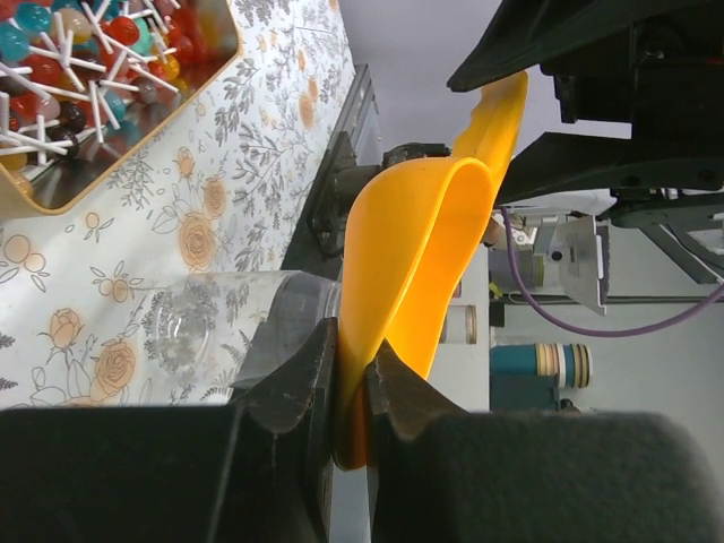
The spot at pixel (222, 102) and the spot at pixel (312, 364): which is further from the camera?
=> That would be the spot at pixel (222, 102).
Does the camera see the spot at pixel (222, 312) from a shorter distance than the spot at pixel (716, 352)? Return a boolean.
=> True
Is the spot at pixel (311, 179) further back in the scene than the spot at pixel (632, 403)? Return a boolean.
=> False
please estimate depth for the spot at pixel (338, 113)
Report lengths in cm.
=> About 62 cm.
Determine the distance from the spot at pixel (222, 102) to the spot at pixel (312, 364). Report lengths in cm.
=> They're about 31 cm apart.
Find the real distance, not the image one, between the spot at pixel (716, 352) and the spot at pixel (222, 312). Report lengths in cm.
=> Roughly 309 cm.
